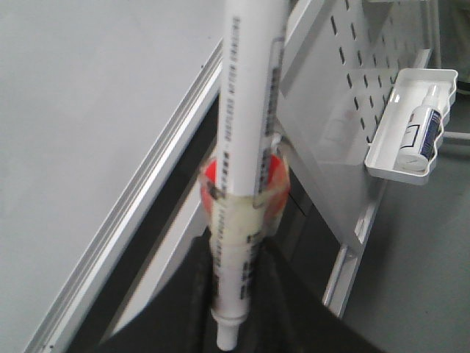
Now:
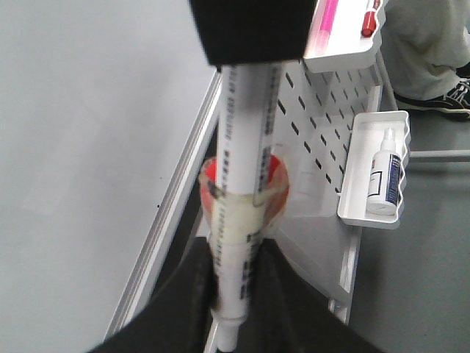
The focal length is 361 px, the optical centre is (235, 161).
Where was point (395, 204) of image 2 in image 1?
[427, 159]
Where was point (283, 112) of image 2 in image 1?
[334, 32]
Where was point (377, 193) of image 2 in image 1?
[411, 145]
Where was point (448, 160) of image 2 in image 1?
out of view
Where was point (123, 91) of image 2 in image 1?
out of view
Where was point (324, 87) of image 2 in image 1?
[377, 26]
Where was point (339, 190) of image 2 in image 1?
[370, 141]
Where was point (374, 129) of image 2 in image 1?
[417, 86]
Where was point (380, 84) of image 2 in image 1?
[430, 48]
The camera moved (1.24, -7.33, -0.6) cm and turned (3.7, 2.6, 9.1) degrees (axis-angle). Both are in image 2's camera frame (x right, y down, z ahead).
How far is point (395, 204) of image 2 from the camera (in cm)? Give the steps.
In image 1: (427, 159)
Lens distortion: small
Corrected for the turn = (427, 159) rotated by (-3.7, -2.6, -9.1) degrees = (406, 154)
Shift in y = 154 - 204 = -50 px
Pixels from centre = 154 - 161 = -7 px
Depth = (focal length * move down - pixels from centre * move ahead) / shift = (361 * (-7.33) - (-7) * (-0.6)) / (-50) = (-2646.13 - 4.2) / (-50) = -2650.33 / (-50) = 53.0 cm
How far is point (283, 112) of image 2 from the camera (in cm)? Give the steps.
In image 1: (334, 32)
Lens distortion: small
Corrected for the turn = (334, 32) rotated by (-3.7, -2.6, -9.1) degrees = (296, 47)
Shift in y = 47 - 112 = -65 px
Pixels from centre = 47 - 161 = -114 px
Depth = (focal length * move down - pixels from centre * move ahead) / shift = (361 * (-7.33) - (-114) * (-0.6)) / (-65) = (-2646.13 - 68.4) / (-65) = -2714.53 / (-65) = 41.8 cm
